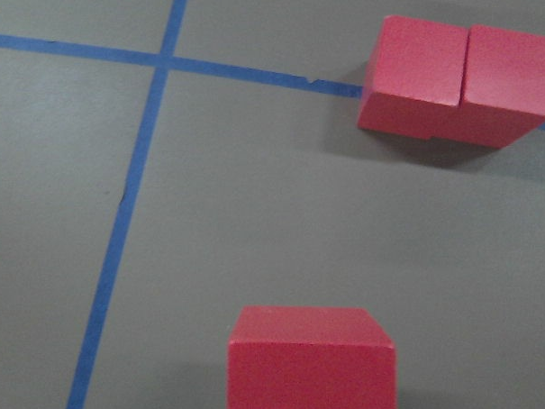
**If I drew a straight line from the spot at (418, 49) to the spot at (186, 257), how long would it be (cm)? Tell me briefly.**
About 18.6 centimetres apart.

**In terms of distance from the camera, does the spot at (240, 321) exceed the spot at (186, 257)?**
No.

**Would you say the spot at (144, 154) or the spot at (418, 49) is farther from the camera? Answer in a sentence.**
The spot at (144, 154) sits farther back.

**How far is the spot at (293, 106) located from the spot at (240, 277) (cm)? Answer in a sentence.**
They're about 12.0 centimetres apart.

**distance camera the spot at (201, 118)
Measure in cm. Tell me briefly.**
28.4 centimetres from the camera.

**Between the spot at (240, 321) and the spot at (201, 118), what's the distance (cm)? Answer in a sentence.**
It's about 17.1 centimetres.

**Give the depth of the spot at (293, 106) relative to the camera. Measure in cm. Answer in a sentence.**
That's 28.5 centimetres.

